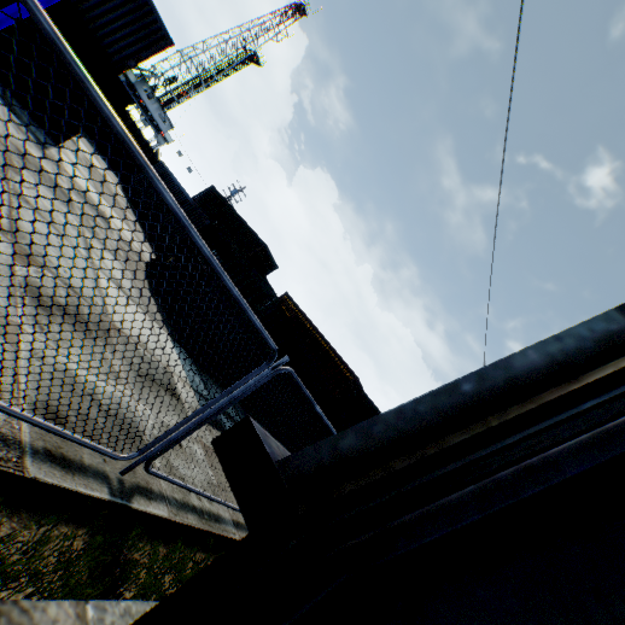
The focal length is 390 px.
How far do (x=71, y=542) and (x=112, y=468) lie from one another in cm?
102

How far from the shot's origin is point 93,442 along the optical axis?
4207 mm

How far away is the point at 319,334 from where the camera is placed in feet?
110

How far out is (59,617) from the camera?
6.50 feet

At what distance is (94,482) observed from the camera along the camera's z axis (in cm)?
379

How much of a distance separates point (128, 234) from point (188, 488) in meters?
12.5

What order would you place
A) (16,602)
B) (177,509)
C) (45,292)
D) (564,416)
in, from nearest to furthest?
(564,416), (16,602), (177,509), (45,292)

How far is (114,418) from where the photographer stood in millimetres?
4946

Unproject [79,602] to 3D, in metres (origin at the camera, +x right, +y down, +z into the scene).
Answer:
(-1.28, 1.60, 2.13)

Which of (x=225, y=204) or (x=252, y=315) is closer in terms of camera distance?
(x=252, y=315)

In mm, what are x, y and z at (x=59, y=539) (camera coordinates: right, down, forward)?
(-2081, 1885, 3225)

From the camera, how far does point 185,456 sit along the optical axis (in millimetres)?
6193

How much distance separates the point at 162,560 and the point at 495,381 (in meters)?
4.71

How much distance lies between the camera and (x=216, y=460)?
7454 mm

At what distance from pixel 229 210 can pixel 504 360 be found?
35.8 metres

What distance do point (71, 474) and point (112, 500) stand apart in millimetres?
523

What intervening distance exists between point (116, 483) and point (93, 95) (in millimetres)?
3630

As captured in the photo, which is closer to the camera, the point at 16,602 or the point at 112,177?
the point at 16,602

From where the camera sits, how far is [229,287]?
3.50 m

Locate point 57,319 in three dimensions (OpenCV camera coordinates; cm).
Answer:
(-341, 10, 531)

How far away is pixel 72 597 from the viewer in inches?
110

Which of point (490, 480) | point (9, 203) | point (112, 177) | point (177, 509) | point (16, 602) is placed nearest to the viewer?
point (490, 480)

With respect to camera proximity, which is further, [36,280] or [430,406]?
[36,280]
